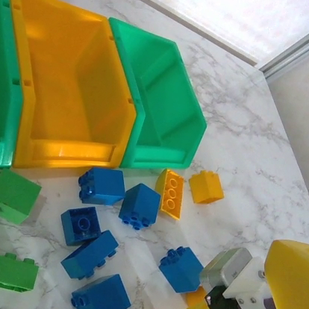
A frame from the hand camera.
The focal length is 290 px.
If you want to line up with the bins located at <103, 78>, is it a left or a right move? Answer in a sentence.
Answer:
The bins located at <103, 78> lie to the gripper's left.
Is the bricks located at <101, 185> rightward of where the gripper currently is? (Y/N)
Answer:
N
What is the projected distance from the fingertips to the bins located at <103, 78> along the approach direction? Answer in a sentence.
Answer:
The fingertips would draw level with the bins located at <103, 78> after a forward move of 283 mm.
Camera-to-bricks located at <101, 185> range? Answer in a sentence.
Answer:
From the viewpoint of this photo, the bricks located at <101, 185> are 310 mm away.
